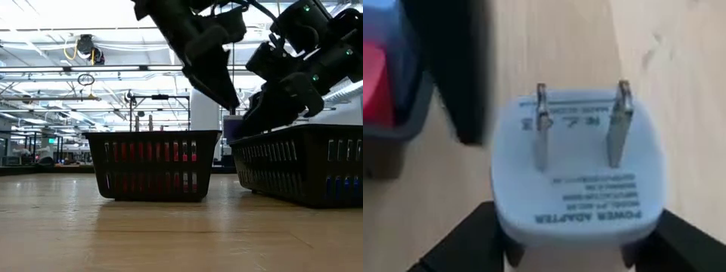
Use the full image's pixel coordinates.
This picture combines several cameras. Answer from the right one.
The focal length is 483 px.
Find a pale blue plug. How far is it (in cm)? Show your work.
Position in the image: (570, 188)
Endpoints: (493, 190), (664, 184)
Size in pixels = sqrt((664 - 493)^2 + (190 - 184)^2) = 171 px
Real size: about 3.0 cm
Distance = focal length * real size / size in pixels = 483 * 3.0 / 171 = 8.5 cm
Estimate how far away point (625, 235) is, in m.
0.084
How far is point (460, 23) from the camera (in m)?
0.062
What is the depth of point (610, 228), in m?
0.082
